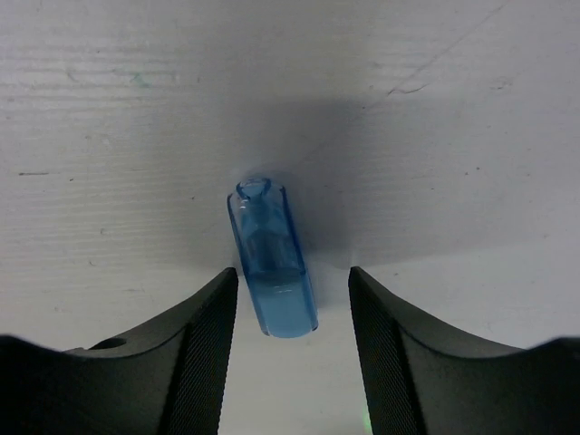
Find the distance between the surface at column 521, row 47 and the camera. Tell me briefly.
The camera is 3.8 in from the surface at column 521, row 47.
farther from camera: the surface at column 380, row 189 than the surface at column 134, row 291? (yes/no)
No
What's the z-distance of the surface at column 564, row 107 from the camera? Tell me briefly.
Roughly 4.3 in.
distance from camera to the surface at column 79, row 261? Tell me briefly.
Maybe 5.6 in.
Nearer to camera: the surface at column 528, row 52, or the surface at column 297, row 333? Tell me briefly.
Looks like the surface at column 528, row 52.
Taking depth into account, what's the distance between the surface at column 134, row 291 and the surface at column 79, row 261? Tell me briefly.
Around 1.0 in, point to point.
